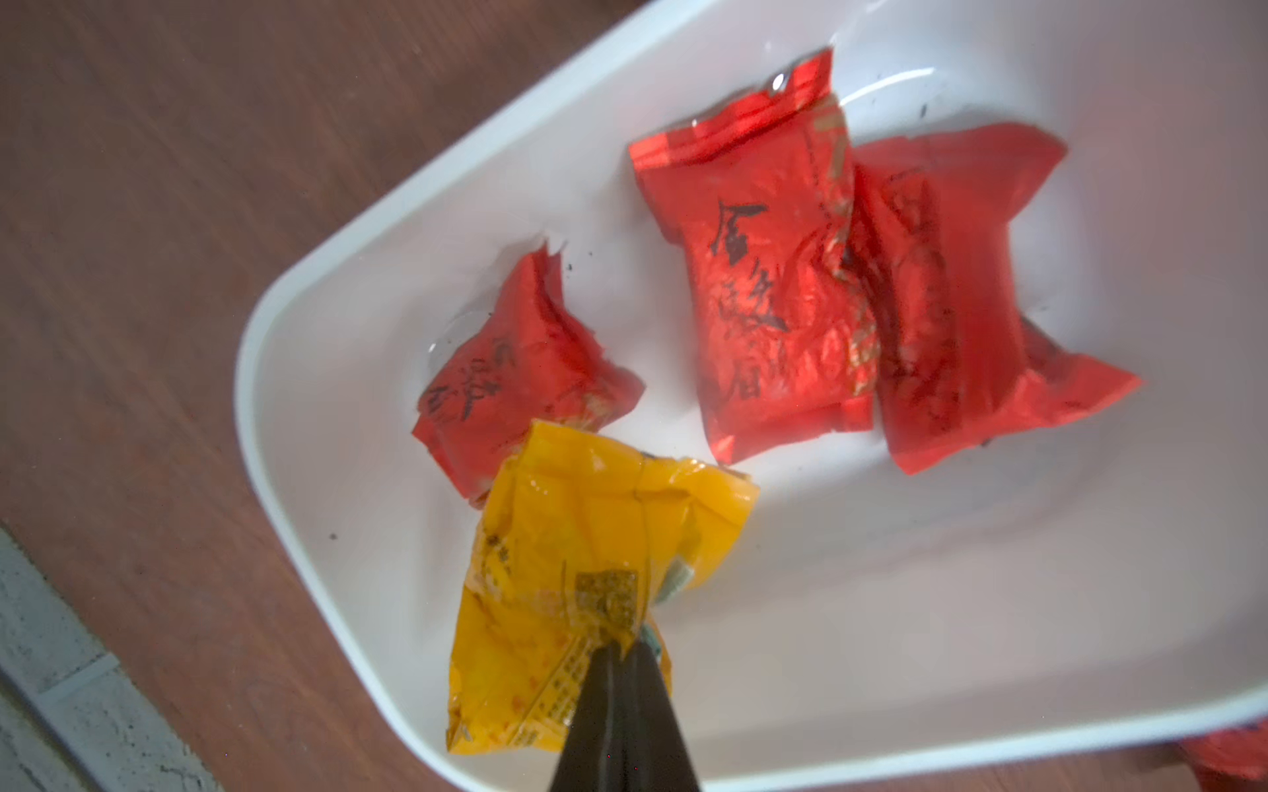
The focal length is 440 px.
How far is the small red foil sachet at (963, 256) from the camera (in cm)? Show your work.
Physical size ≈ 7.5 cm
Edges: (925, 137), (1019, 431)
Size in the image = √((1019 - 925)² + (431 - 137)²) = 309 px
Depth = focal length × physical size / size in the image = 440 × 7.5 / 309 = 10.7 cm
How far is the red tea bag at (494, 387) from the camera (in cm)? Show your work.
Physical size ≈ 6.5 cm
Edges: (417, 438), (586, 328)
Size in the image = √((586 - 417)² + (438 - 328)²) = 202 px
Depth = focal length × physical size / size in the image = 440 × 6.5 / 202 = 14.2 cm
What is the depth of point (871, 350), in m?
0.116
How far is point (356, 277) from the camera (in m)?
0.126
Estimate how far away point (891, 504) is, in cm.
15.8
